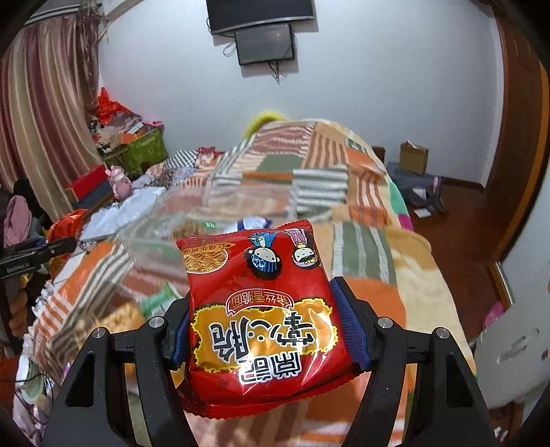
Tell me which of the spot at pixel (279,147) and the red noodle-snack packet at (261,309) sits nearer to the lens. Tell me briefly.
Closer: the red noodle-snack packet at (261,309)
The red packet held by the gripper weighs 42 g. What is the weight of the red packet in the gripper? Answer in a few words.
42 g
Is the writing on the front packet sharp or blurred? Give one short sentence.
The writing on the front packet is sharp and easy to make out.
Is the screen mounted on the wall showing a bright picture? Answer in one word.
No
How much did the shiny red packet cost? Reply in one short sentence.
I can't tell its price from the photo.
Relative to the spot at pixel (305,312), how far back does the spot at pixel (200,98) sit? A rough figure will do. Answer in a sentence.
My estimate is 53 inches.
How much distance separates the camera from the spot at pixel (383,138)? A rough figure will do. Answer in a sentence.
I'd say 54 inches.
